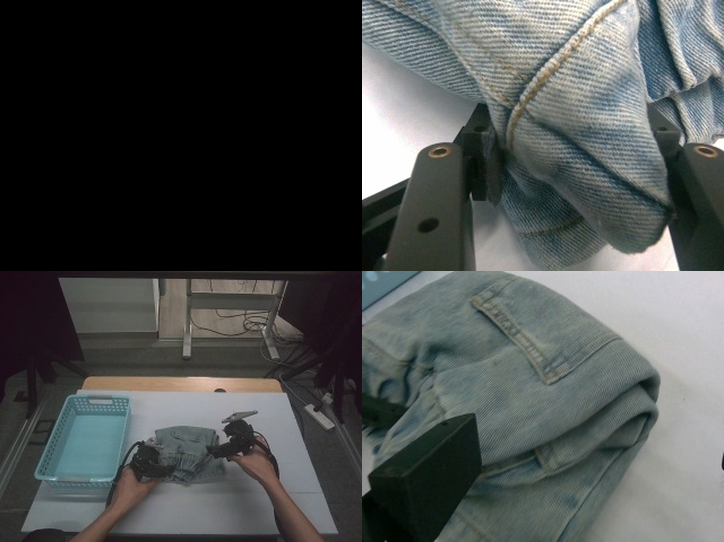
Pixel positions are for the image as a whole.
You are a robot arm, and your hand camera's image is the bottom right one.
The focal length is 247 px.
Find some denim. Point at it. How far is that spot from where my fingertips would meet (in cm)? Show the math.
Where the fingertips would meet: at (597, 420), depth ≈ 11.2 cm
Denim: at (525, 384), depth ≈ 14.1 cm
Forward = object depth - fingertip depth = 14.1 - 11.2 = 2.9 cm
Right of the fingertips ≈ -3.9 cm
Down from the fingertips ≈ -1.9 cm
Distance = √(forward² + right² + down²) = √(2.9² + (-3.9)² + (-1.9)²) = 5.2 cm
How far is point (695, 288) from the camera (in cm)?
23.0
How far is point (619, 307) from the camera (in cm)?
22.7
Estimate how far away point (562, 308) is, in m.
0.17
